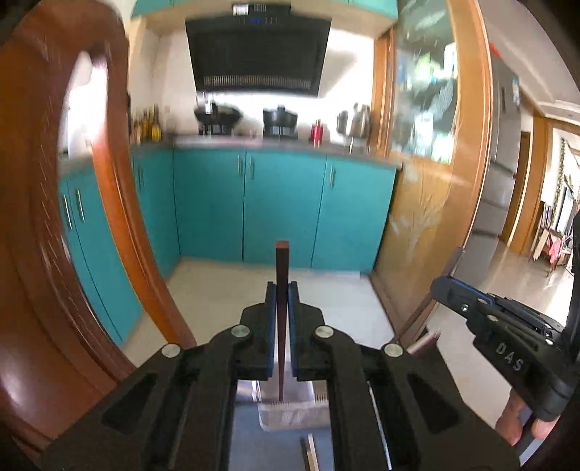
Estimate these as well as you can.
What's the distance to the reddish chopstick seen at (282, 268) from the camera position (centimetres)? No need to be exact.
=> It's 12 cm away.
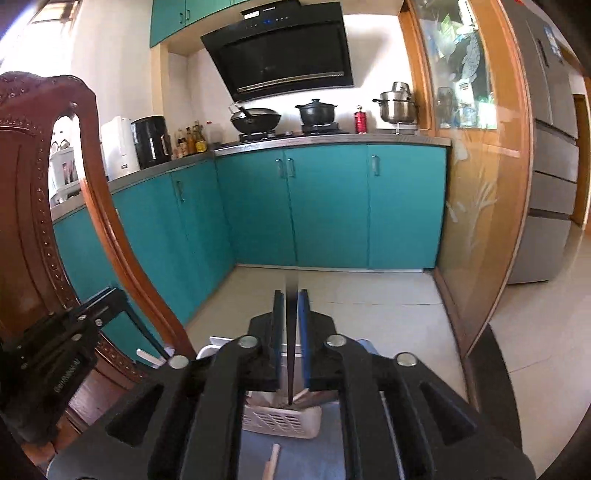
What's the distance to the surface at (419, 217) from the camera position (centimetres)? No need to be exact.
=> It's 106 cm away.
